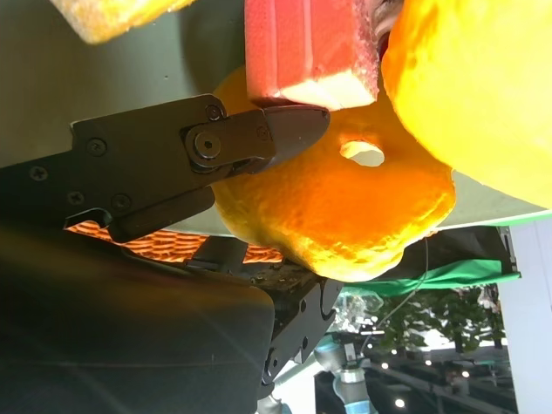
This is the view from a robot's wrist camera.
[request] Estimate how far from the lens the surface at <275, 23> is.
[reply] around 4 inches
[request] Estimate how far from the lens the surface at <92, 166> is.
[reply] around 3 inches
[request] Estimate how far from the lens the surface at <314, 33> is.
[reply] around 4 inches
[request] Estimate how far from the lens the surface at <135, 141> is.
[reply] around 3 inches
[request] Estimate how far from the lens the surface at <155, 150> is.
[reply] around 3 inches
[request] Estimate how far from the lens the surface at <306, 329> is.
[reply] around 4 inches
